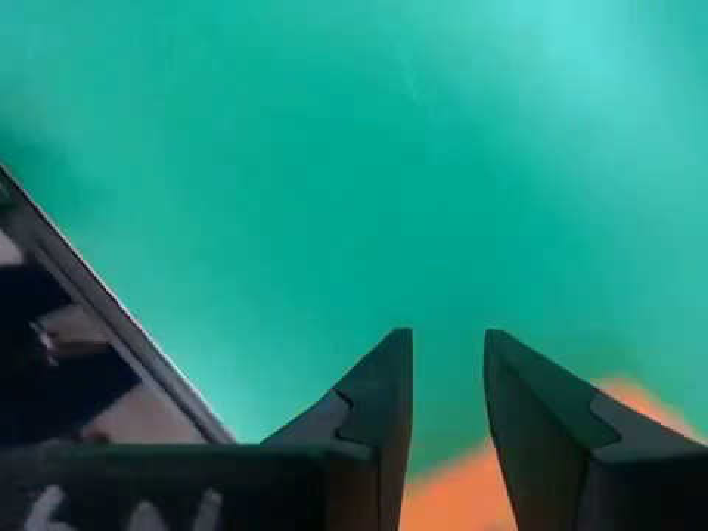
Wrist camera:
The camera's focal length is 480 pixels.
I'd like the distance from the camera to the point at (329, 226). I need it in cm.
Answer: 23.6
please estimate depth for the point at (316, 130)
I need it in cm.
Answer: 23.0
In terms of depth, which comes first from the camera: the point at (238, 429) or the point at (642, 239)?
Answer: point at (642, 239)
